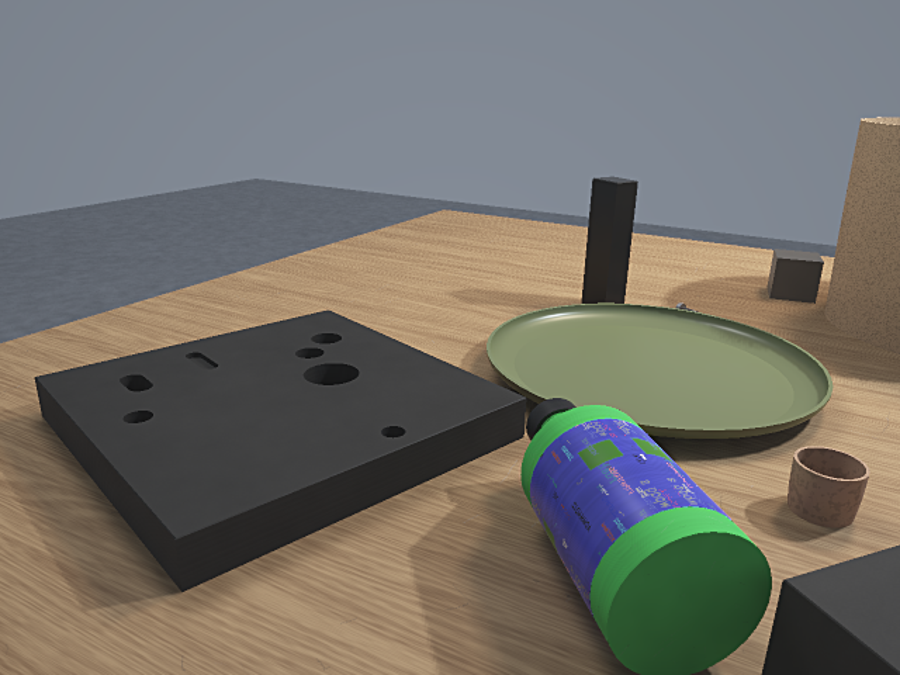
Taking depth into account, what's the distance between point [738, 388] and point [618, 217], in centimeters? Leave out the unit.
20.4
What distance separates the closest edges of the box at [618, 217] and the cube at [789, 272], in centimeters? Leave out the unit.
16.3
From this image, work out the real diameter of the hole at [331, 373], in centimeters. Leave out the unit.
3.5
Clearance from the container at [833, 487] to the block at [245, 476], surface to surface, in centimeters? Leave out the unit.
14.5
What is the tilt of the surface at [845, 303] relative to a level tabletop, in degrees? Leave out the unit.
88
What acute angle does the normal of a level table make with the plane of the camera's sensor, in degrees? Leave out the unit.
20
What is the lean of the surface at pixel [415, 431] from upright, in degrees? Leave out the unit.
90
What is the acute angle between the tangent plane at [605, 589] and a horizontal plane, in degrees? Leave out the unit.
76
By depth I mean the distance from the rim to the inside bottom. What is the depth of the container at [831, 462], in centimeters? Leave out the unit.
2.2
